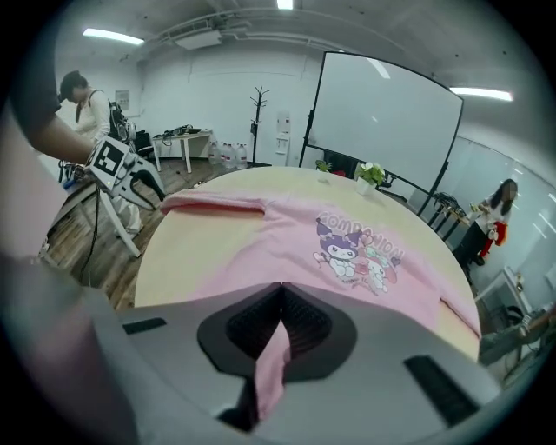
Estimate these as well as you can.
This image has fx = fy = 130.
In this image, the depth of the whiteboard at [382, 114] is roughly 27 inches.
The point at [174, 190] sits 67 inches from the camera.
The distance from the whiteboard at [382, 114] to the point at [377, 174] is 29 inches.
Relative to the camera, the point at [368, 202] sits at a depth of 19 inches.
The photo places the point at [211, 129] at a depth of 97 inches.
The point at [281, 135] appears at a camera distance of 98 inches.
